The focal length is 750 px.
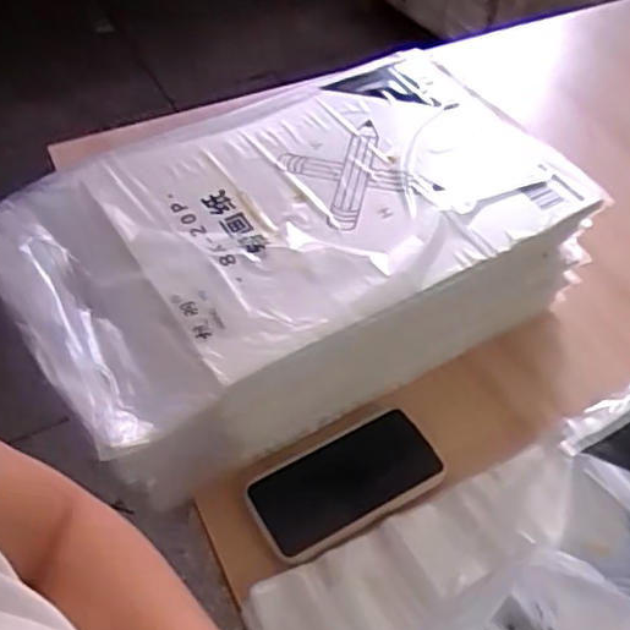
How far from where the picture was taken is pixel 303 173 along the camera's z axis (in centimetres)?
67.4

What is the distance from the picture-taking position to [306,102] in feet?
2.46

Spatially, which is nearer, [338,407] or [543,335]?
[338,407]

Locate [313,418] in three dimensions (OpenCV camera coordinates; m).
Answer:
(-0.001, 0.091, 0.651)

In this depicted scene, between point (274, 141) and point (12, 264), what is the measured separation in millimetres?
255

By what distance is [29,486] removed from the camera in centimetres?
39.3

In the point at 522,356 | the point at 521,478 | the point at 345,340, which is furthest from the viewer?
the point at 522,356

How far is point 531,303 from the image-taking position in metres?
0.74

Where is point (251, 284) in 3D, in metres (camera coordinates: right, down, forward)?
(-0.049, -0.023, 0.578)

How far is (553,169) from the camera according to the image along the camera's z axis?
2.203 feet

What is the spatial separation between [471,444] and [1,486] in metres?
0.44

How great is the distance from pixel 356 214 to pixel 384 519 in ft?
0.85

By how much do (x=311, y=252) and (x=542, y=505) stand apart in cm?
28.3

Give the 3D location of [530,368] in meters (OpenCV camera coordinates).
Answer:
(0.211, 0.053, 0.726)

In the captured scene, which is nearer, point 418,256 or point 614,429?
point 418,256

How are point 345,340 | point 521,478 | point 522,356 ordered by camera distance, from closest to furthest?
1. point 345,340
2. point 521,478
3. point 522,356

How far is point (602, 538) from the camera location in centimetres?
58.5

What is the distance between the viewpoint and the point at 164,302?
1.865 feet

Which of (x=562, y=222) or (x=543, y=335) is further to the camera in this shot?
(x=543, y=335)

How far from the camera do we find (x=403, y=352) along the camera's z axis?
2.156 ft

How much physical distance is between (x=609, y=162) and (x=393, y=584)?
2.490 ft

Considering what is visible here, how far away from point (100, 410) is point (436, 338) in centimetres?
30.3

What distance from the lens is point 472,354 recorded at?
0.74 metres
